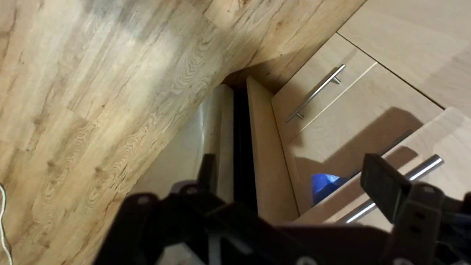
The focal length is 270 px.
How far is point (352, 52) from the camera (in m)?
0.701
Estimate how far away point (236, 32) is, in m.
0.919
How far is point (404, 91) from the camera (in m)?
0.488
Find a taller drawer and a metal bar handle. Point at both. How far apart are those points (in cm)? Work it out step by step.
Taller drawer: pixel (337, 53), depth ~ 75.3 cm
Metal bar handle: pixel (332, 78), depth ~ 65.5 cm
Gap across the image ~ 10.1 cm
Depth gap = 75.3 - 65.5 = 9.8 cm
Straight-line distance = sqrt(gap across the image**2 + depth gap**2) = sqrt(10.1**2 + 9.8**2) = 14.1 cm
